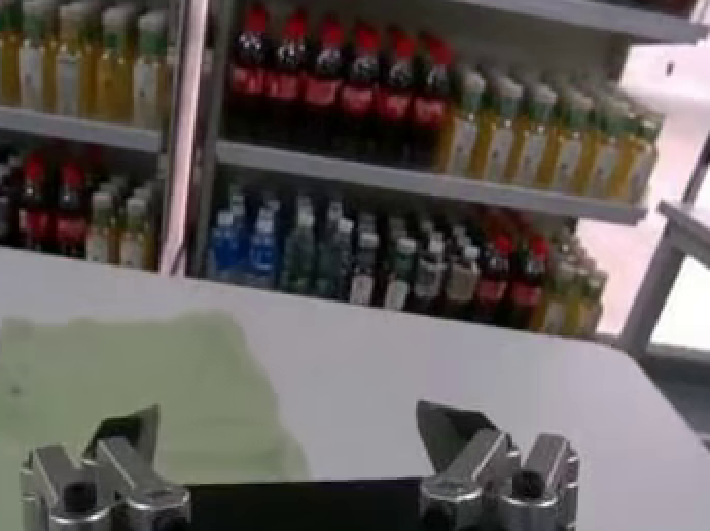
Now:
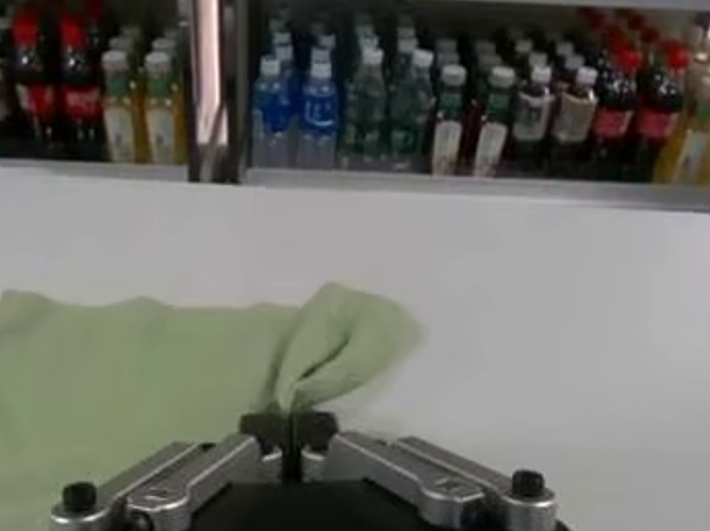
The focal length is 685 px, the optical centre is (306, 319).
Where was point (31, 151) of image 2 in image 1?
hidden
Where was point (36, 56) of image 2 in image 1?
[38, 189]
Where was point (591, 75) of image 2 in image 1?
[475, 251]
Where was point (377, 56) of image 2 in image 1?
[310, 220]
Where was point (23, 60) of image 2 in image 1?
[28, 191]
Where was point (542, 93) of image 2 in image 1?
[436, 261]
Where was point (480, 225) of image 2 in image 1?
[320, 313]
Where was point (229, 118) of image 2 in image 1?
[188, 255]
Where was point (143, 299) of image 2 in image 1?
[120, 324]
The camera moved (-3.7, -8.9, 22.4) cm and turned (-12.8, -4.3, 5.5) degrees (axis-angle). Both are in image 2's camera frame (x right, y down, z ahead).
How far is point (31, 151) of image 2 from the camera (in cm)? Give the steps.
Same point in image 1: hidden, so can't triangulate
Depth: about 116.9 cm
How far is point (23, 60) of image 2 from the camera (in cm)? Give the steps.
Same point in image 1: (28, 191)
Lens distortion: small
Without the rotation = (28, 191) rotated by (12.8, 4.3, -5.5) degrees = (52, 56)
Disparity in x = 52 - 23 = 29 px
Pixels from centre = 52 - 306 = -254 px
Depth = (focal length * move right - pixels from centre * move ahead) / disparity = (685 * (-3.7) - (-254) * 22.4) / 29 = (-2534.5 - (-5689.6)) / 29 = 3155.1 / 29 = 108.8 cm
